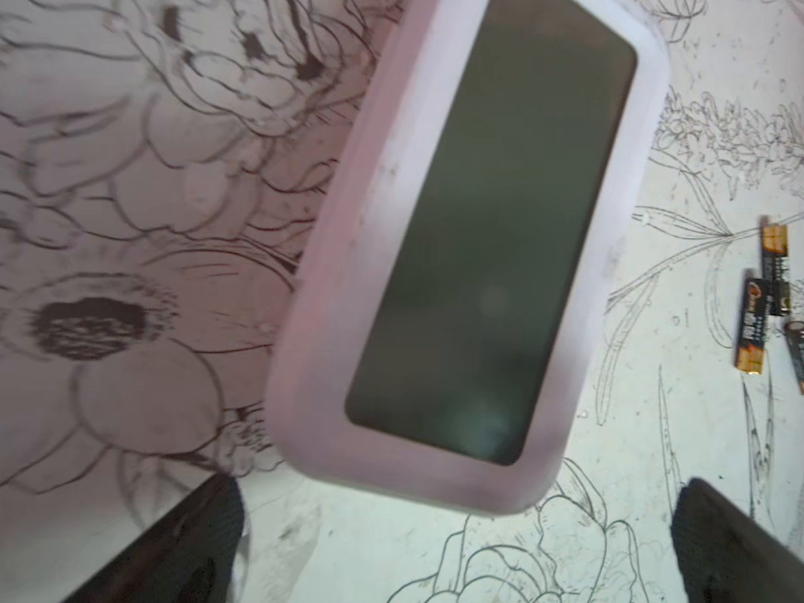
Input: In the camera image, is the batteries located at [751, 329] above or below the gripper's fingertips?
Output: Above.
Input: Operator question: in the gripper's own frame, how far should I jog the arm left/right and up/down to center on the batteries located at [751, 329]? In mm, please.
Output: Right: 143 millimetres / down: 41 millimetres.
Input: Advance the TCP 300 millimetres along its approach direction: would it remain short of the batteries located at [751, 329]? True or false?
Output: False.
